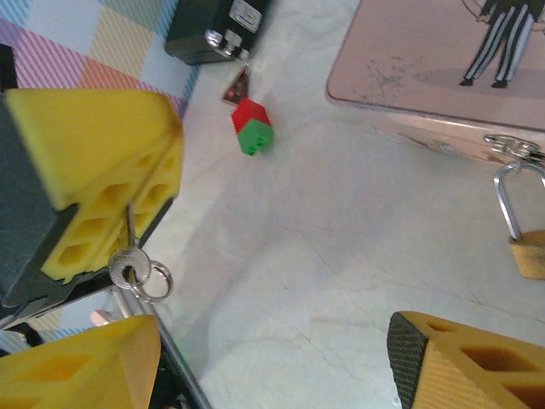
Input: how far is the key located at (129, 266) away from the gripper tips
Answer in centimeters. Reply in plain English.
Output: Right now, the key located at (129, 266) is 5.7 centimeters from the gripper tips.
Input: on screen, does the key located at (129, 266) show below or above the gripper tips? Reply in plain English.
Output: In the frame, the key located at (129, 266) is above the gripper tips.
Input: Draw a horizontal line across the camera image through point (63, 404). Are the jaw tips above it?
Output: Yes.
